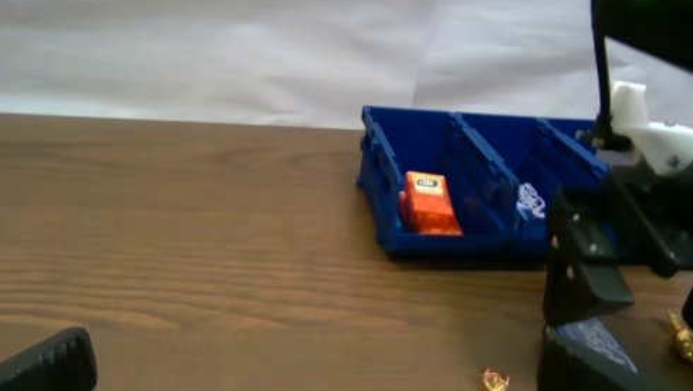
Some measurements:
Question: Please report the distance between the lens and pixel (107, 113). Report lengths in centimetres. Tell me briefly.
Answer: Relative to the camera, pixel (107, 113) sits at a depth of 57.7 cm.

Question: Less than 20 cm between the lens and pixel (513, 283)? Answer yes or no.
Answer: No.

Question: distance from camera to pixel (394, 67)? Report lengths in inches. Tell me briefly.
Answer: Seen from the camera, pixel (394, 67) lies at a depth of 23.5 in.

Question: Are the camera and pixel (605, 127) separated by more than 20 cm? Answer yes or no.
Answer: Yes.

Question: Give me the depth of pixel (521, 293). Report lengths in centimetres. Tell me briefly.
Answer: The depth of pixel (521, 293) is 39.1 cm.

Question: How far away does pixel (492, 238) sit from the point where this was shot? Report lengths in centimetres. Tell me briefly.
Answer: From the viewpoint of this photo, pixel (492, 238) is 38.9 cm away.

